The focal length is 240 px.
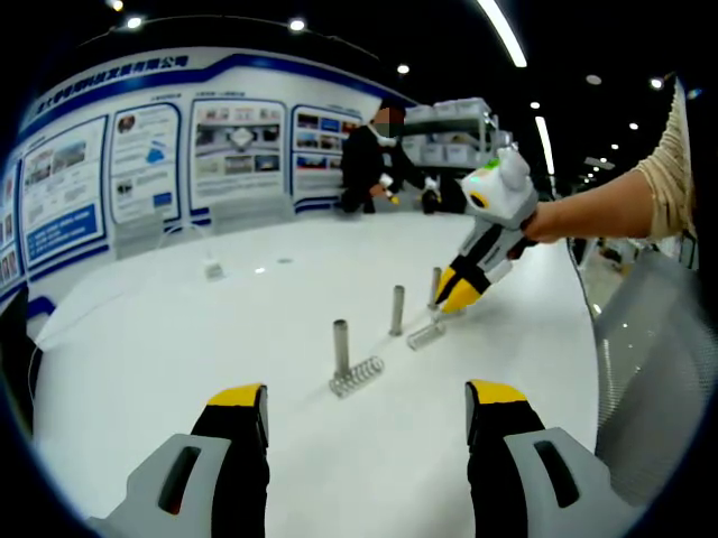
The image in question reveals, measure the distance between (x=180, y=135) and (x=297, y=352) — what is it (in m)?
2.209

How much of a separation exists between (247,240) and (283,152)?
5.711 ft

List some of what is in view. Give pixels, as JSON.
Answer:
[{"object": "wall posters", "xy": [146, 156]}]

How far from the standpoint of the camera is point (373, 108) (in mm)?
2597

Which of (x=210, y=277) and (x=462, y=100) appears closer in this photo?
(x=210, y=277)

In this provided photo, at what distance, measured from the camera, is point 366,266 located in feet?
1.639

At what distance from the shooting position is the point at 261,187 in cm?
202.9

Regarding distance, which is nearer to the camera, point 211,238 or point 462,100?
point 211,238

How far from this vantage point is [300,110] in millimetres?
1993

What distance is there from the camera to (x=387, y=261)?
535 mm

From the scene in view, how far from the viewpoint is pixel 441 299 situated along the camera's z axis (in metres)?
0.298

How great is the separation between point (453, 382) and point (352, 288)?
0.236 m

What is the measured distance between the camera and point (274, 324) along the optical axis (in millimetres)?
282

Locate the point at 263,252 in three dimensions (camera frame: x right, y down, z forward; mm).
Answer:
(-267, -60, 600)

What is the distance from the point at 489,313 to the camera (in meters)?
0.311

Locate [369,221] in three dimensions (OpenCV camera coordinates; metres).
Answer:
(0.036, -0.259, 1.129)

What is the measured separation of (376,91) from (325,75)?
32.86 inches

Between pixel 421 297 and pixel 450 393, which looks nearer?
pixel 450 393
